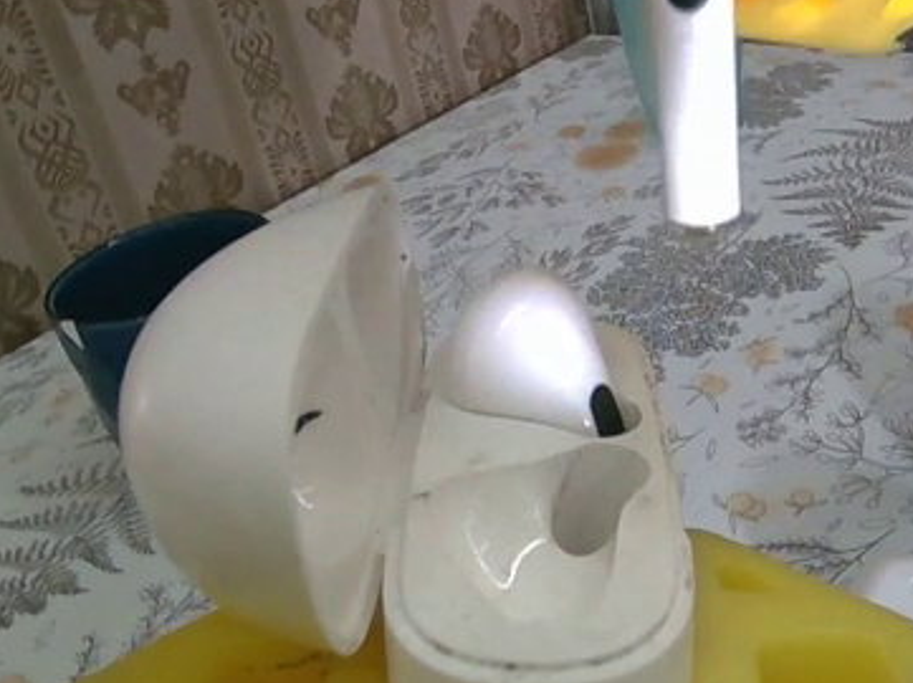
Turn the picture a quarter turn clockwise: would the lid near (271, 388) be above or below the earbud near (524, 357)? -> Above
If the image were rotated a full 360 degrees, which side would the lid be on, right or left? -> Left
